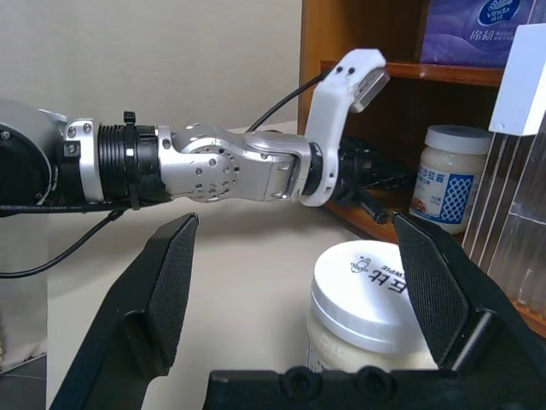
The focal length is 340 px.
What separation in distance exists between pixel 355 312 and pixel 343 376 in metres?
0.065

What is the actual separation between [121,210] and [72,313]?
0.086 meters

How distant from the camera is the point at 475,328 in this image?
0.067 meters

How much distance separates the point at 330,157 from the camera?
26.3cm

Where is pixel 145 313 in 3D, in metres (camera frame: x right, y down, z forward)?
(-0.025, 0.022, 0.066)

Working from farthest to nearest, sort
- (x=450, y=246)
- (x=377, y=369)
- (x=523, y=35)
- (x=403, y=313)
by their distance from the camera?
(x=523, y=35)
(x=403, y=313)
(x=450, y=246)
(x=377, y=369)

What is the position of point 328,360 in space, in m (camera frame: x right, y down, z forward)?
(0.024, 0.065, 0.135)

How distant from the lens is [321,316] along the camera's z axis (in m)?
0.134

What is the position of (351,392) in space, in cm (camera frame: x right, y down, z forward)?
(1.5, 3.4, 5.9)

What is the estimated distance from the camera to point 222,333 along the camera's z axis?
0.747 feet

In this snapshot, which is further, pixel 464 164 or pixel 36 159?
pixel 464 164

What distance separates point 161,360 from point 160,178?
0.177 m

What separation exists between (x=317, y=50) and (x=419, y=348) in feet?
1.094

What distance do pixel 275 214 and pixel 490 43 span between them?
0.802 feet

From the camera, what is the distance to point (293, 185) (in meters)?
0.270

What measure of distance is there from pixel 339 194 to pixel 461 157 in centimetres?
9.9

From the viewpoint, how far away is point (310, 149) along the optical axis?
264 mm

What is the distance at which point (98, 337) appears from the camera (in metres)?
0.062

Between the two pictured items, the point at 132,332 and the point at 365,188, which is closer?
the point at 132,332

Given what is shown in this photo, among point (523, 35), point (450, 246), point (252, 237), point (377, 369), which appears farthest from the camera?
point (252, 237)

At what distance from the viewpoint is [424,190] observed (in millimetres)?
288

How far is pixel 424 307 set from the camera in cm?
8.5
